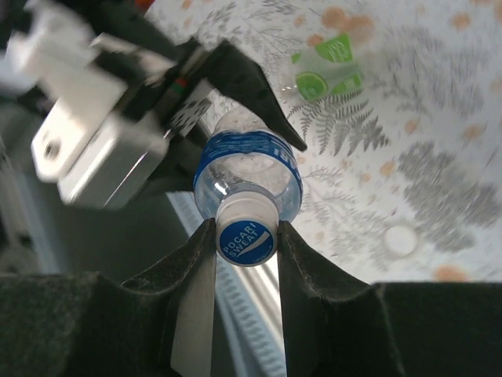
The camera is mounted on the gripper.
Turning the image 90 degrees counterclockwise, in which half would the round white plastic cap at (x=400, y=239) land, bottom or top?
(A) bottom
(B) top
(B)
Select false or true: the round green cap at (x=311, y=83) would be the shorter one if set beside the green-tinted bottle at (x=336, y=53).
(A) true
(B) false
(A)
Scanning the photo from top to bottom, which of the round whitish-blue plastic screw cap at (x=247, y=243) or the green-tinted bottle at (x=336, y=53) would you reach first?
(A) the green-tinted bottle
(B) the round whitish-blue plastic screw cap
(A)
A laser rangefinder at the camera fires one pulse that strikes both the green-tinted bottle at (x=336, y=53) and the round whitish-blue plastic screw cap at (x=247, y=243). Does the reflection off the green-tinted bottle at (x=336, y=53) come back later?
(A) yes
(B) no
(A)
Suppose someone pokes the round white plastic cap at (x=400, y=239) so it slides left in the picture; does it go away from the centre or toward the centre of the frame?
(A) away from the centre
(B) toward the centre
(B)
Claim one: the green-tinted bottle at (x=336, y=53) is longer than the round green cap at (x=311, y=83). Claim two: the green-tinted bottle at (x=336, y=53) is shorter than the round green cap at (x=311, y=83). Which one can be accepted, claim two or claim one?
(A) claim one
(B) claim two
(A)
